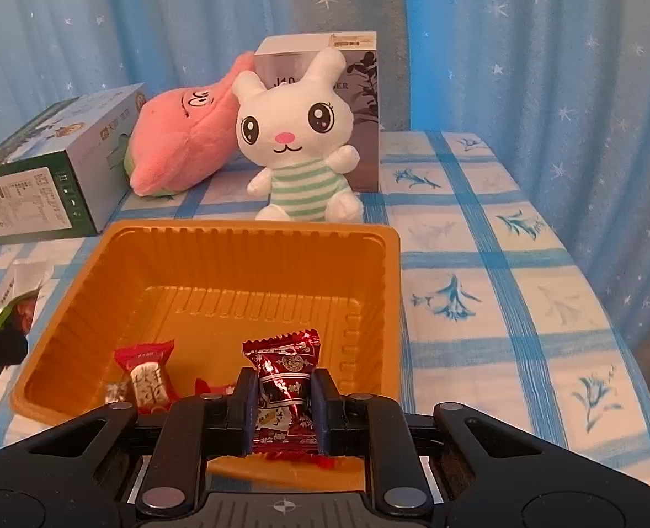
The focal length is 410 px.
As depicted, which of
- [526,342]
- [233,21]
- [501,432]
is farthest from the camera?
[233,21]

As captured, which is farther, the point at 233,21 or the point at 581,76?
the point at 233,21

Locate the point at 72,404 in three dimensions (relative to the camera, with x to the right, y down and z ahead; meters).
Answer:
(-0.207, 0.116, 0.281)

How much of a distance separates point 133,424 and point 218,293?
31.4 centimetres

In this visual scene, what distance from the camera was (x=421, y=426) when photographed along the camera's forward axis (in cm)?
8.9

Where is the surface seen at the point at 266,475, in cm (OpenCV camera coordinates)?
(-3.0, 11.7, 20.5)

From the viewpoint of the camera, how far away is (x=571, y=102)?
1.814ft

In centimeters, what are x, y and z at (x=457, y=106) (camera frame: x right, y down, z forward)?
(23.1, -26.8, 64.7)

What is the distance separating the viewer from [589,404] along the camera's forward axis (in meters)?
0.280

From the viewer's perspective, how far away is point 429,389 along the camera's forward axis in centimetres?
30.8

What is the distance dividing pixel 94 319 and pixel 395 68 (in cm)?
56.1

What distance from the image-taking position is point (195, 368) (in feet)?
1.073

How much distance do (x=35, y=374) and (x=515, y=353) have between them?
393mm

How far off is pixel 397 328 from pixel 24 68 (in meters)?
1.067

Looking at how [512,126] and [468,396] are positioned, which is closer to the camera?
[468,396]

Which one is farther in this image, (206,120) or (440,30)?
(440,30)

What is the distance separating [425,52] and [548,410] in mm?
564

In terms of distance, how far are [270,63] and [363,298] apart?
0.911 ft

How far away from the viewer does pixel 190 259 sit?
1.235 ft

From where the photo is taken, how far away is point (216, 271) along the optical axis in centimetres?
37.9

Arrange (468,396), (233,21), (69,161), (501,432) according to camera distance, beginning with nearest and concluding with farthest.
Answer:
(501,432) < (468,396) < (69,161) < (233,21)

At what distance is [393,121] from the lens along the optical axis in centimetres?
66.6

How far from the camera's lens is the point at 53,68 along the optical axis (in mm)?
721
